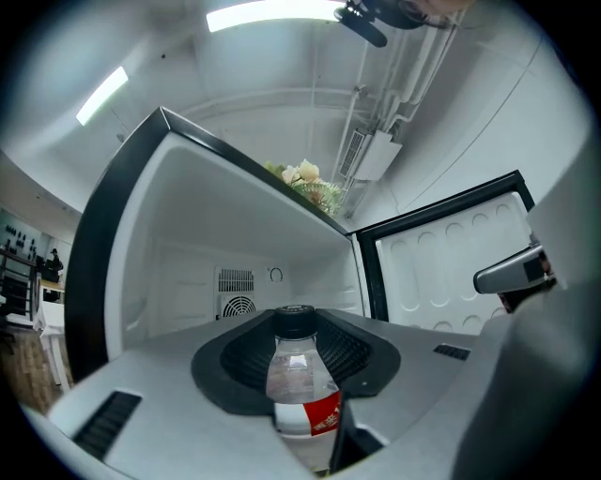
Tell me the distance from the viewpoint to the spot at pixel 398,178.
221.1 centimetres
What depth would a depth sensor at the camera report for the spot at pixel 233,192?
12.5 centimetres
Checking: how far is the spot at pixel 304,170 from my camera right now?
21.9 centimetres
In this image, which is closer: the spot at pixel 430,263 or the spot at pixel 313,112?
the spot at pixel 430,263
